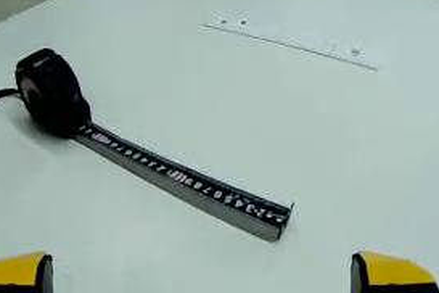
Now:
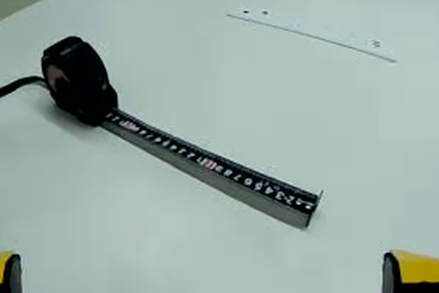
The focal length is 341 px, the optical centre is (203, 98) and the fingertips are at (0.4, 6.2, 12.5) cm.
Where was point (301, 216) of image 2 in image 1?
[272, 229]
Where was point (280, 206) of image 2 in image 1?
[250, 219]
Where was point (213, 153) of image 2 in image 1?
[183, 166]
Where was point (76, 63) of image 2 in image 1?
[47, 75]
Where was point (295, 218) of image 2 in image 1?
[266, 231]
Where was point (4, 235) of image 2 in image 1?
out of view
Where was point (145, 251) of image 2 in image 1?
[119, 263]
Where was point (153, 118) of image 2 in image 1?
[125, 130]
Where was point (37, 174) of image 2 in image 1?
[10, 187]
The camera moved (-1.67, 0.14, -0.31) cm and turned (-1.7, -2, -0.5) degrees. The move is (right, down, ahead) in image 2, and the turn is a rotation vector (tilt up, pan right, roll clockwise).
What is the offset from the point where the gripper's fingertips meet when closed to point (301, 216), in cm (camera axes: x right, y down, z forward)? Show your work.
In image 1: (272, 229)
Lens distortion: too large to triangulate
Estimated depth ≈ 25.1 cm
Right of the camera ≈ 7.8 cm
Down from the camera ≈ 9.4 cm
From the fingertips = (right, down, depth) - fingertips = (7.8, 9.4, 25.1) - (0.4, 6.2, 12.5) = (7.4, 3.2, 12.6) cm
Is that point where the fingertips would close? no
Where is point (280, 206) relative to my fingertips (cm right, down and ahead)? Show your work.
In image 1: (250, 219)
Lens distortion: too large to triangulate
Estimated depth ≈ 25.9 cm
Right of the camera ≈ 6.2 cm
Down from the camera ≈ 8.7 cm
From the fingertips = (right, down, depth) - fingertips = (6.2, 8.7, 25.9) - (0.4, 6.2, 12.5) = (5.8, 2.5, 13.4) cm
Is that point where the fingertips would close? no
